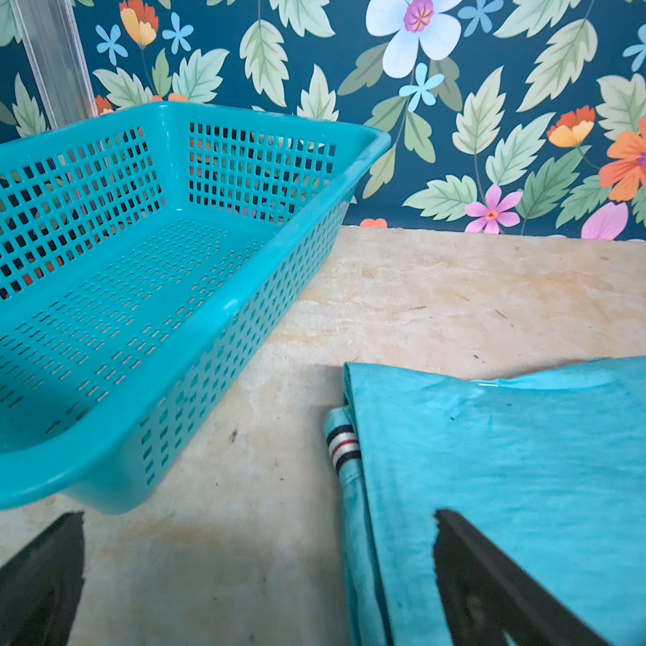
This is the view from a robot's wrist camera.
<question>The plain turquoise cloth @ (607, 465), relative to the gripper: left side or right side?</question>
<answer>Right</answer>
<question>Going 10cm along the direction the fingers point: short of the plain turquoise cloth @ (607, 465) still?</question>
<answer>No</answer>
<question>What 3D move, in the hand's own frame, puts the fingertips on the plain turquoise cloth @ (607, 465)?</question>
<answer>Right: 16.5cm; down: 4.9cm; forward: 6.5cm</answer>
